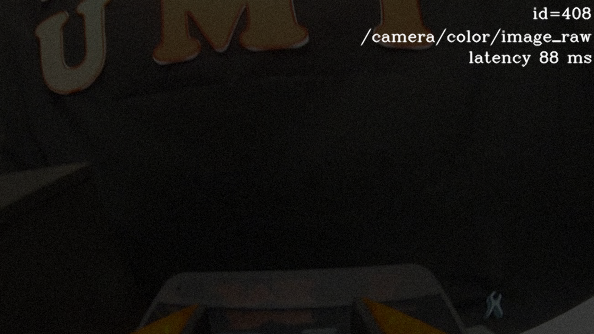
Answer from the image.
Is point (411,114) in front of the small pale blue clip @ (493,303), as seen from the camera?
Yes.
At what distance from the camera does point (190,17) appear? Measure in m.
~0.586 meters.
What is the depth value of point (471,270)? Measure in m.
~0.852 meters.
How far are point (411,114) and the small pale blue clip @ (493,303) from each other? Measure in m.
~0.985 meters.
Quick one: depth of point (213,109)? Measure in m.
~0.659 meters.
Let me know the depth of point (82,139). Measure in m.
~0.666 meters.
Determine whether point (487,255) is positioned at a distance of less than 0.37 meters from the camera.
No.
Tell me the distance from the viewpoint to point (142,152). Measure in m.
~0.680 meters.
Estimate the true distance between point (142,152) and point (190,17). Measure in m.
~0.409 meters.
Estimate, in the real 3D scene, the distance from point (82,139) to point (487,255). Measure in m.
~1.374 meters.
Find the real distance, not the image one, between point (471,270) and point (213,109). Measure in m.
~1.018 meters.
